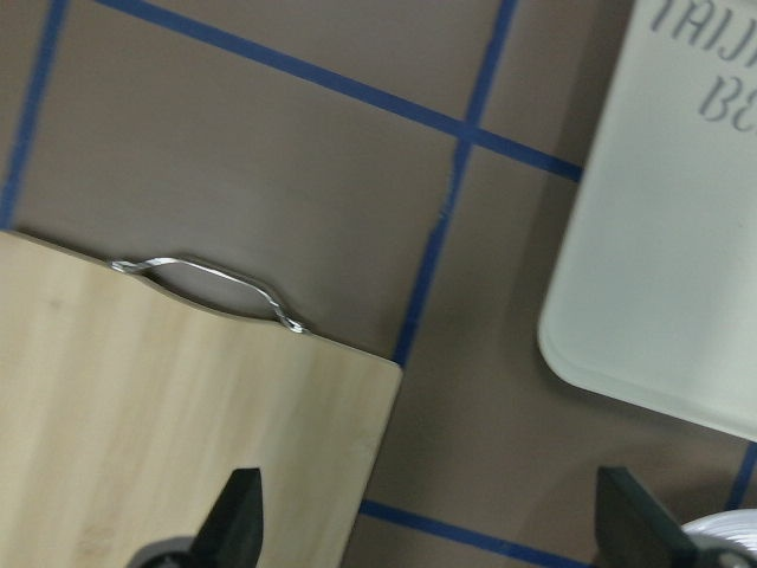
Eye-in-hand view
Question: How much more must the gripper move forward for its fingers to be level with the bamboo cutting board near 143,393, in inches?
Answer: 7.2 in.

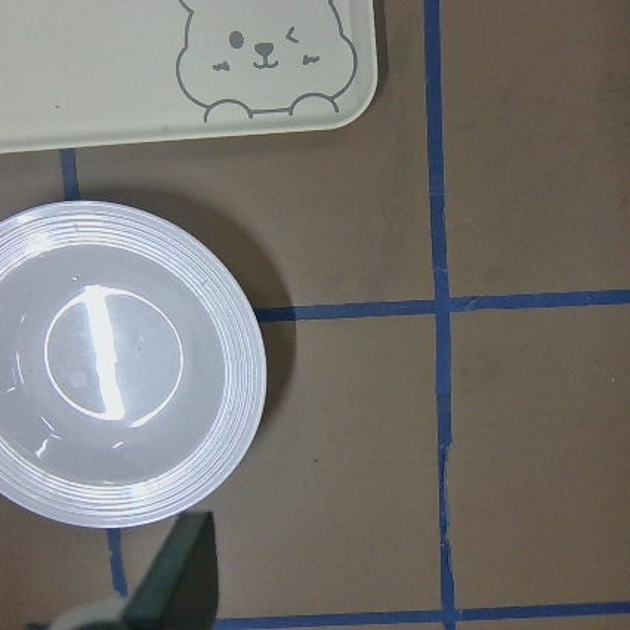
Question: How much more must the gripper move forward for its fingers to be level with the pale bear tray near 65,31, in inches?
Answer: 11.6 in.

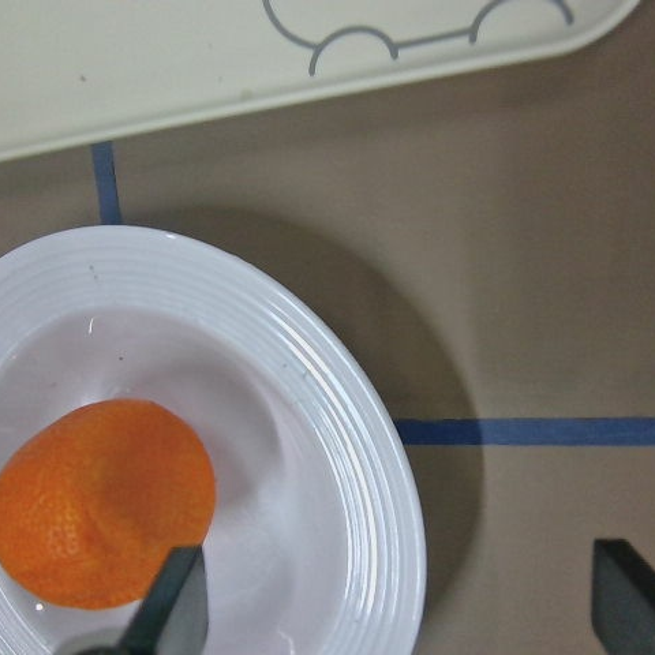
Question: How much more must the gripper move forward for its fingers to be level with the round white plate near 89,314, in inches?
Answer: 3.4 in.

